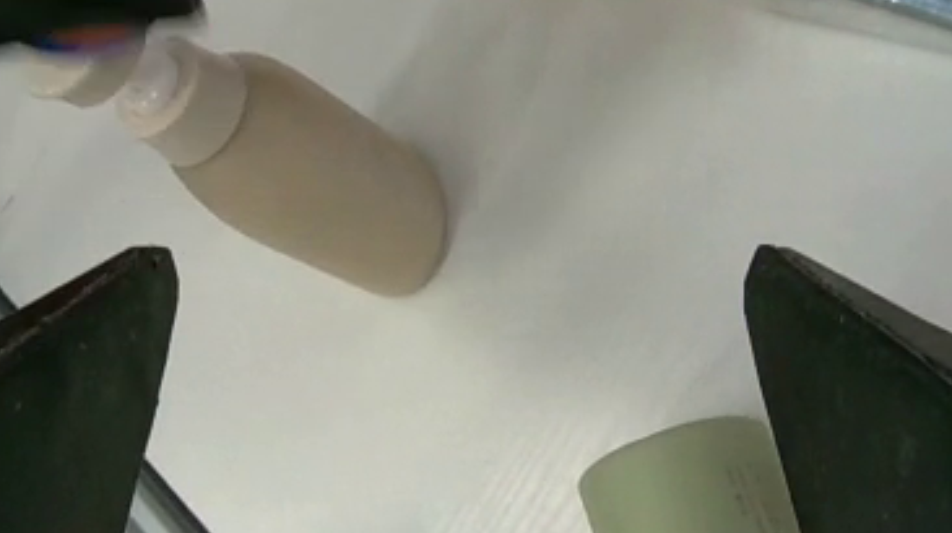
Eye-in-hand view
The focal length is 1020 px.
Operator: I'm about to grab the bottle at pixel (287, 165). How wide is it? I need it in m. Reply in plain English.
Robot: The real-world width of the bottle at pixel (287, 165) is close to 0.067 m.
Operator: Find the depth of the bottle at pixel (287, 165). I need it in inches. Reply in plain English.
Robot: The distance from the camera to the bottle at pixel (287, 165) is 15.7 in.
